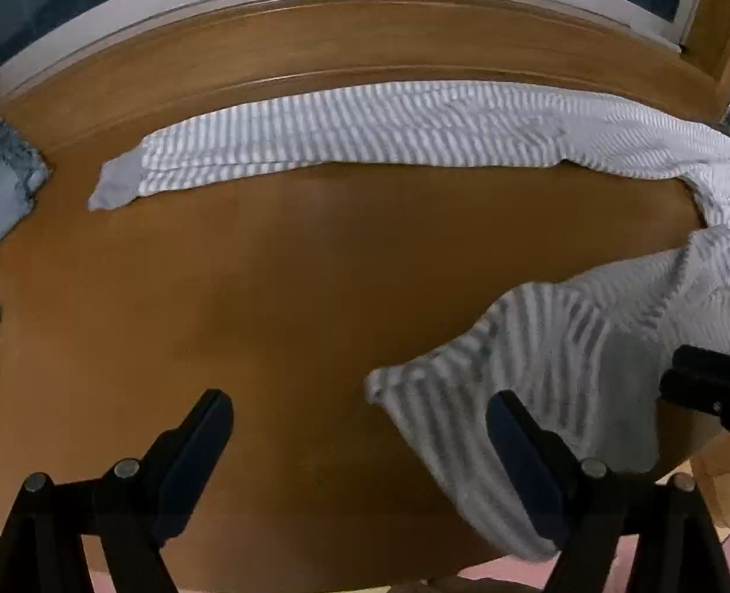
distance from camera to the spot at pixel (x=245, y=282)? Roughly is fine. 9 inches
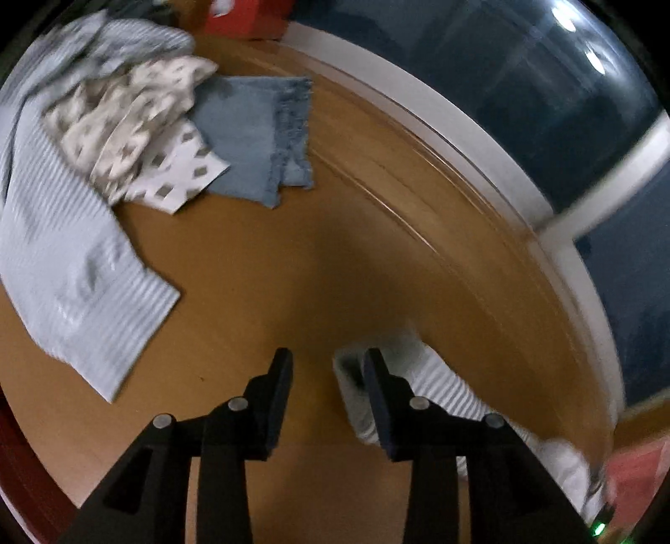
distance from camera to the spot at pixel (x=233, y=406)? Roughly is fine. 3 inches
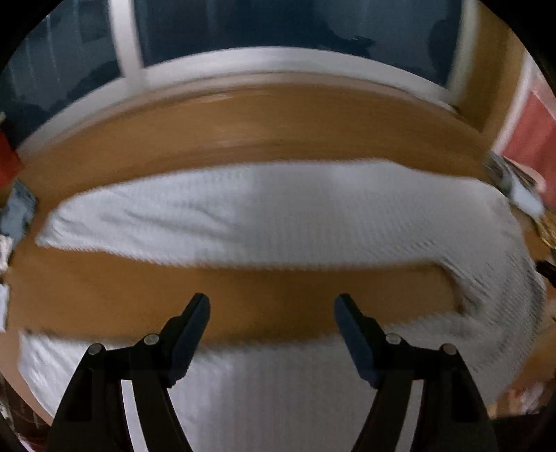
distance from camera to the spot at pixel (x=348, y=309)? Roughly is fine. 4 inches
